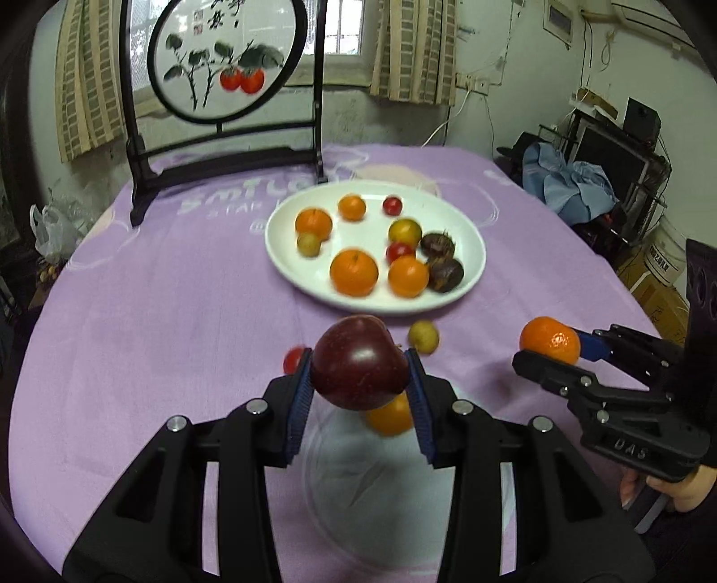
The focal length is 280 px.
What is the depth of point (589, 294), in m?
0.294
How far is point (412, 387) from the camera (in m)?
0.097
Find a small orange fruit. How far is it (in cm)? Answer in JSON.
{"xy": [389, 415], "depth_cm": 16.3}
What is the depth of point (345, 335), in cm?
9.9
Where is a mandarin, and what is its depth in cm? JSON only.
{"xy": [550, 340], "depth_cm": 13.2}
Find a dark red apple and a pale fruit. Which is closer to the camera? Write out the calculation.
Dark red apple: pixel (360, 362), depth ≈ 9.3 cm
Pale fruit: pixel (422, 337), depth ≈ 22.4 cm
Compare the depths: 9.3 < 22.4
Answer: dark red apple
